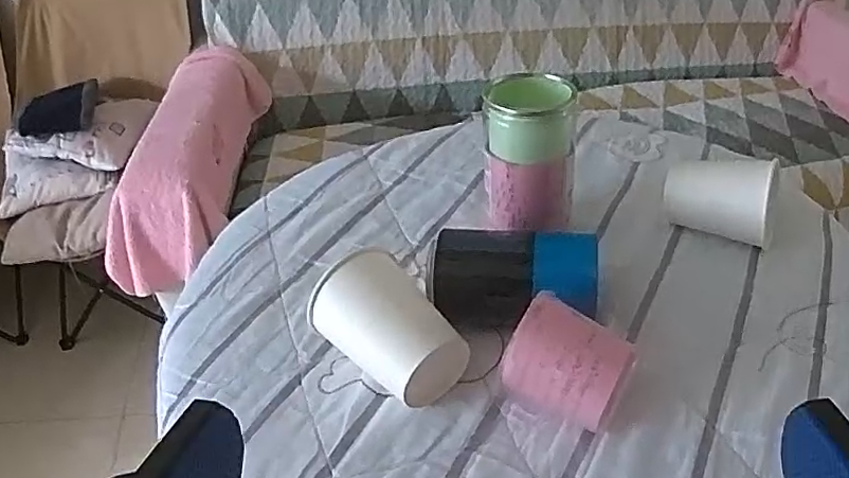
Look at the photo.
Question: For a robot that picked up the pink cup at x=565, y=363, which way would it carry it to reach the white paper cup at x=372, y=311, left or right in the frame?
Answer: left

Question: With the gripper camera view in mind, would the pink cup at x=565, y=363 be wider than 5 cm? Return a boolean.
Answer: True

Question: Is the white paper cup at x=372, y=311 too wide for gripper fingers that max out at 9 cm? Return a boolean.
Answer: False

